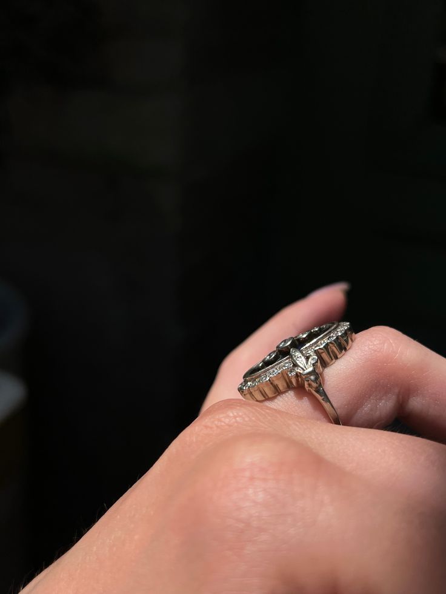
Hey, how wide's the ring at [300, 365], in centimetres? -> That'd be about 2.3 centimetres.
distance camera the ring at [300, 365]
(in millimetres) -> I'd say 150 millimetres.
